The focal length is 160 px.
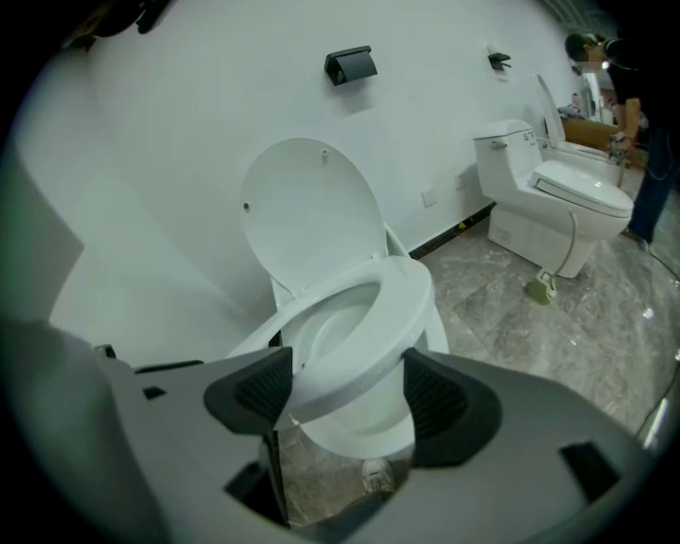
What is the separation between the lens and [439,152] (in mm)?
636

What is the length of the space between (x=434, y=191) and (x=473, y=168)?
340 millimetres

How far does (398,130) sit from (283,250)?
715mm

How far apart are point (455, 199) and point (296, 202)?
0.91 meters

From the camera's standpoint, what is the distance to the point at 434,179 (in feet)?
2.33

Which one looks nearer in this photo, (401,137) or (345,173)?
(345,173)

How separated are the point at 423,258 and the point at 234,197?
41.99 inches

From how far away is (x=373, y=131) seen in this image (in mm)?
550

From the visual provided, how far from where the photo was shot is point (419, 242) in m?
0.90

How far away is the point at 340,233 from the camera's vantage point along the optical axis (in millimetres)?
416

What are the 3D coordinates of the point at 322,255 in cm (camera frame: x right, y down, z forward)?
(-6.4, -4.1, 44.3)

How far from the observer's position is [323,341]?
0.43 meters

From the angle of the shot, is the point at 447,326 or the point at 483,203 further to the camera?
the point at 483,203

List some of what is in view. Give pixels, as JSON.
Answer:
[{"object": "seat", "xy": [398, 313]}, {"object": "black box", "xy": [352, 64]}]

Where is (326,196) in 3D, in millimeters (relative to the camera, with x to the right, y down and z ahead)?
(-46, -185, 377)

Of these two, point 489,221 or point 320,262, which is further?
point 489,221

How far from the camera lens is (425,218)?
82.2cm

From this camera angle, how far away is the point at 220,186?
1.740 ft
